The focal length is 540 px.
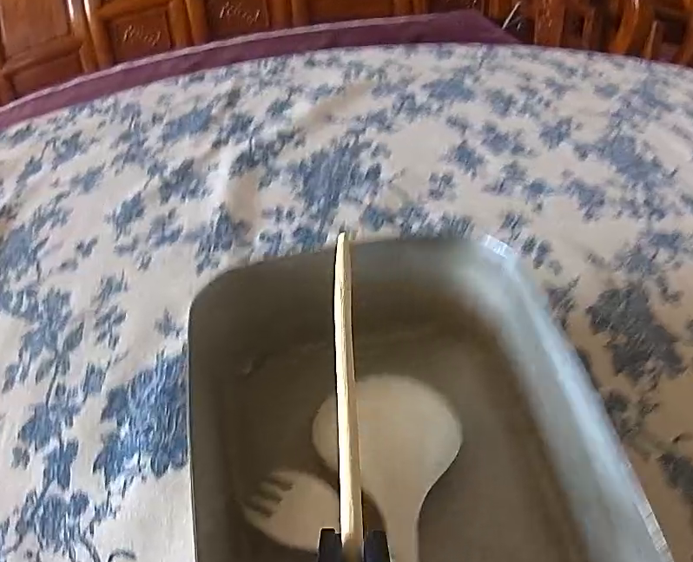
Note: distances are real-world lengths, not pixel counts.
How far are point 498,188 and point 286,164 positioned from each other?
14.4 centimetres

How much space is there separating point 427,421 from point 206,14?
116.2 cm

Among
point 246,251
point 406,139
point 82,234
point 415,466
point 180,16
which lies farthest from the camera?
point 180,16

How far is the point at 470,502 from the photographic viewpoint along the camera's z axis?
17.8cm

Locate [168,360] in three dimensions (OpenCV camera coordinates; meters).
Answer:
(-0.084, 0.035, 0.240)

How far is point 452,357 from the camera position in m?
0.228

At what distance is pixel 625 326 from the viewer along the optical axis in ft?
0.795

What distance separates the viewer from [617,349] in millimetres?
232

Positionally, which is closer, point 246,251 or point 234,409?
point 234,409

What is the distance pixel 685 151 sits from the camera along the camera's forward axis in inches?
15.84

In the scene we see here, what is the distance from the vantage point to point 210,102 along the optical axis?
0.477 m

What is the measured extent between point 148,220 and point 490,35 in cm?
90.8

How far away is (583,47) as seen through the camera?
2.659 ft

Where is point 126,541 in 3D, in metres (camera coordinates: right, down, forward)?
(-0.085, 0.094, 0.172)

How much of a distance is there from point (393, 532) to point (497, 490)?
49 mm

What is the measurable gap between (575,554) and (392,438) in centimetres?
8.0

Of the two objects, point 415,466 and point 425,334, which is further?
point 425,334

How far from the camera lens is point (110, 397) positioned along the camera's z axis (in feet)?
0.740

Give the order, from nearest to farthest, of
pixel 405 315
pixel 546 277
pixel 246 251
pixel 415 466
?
pixel 415 466 < pixel 405 315 < pixel 546 277 < pixel 246 251

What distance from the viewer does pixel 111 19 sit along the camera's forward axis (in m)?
1.037

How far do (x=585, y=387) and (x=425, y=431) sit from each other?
5.9cm

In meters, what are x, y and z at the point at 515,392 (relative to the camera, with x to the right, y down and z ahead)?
(0.071, 0.045, 0.213)

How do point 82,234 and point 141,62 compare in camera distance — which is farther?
point 141,62
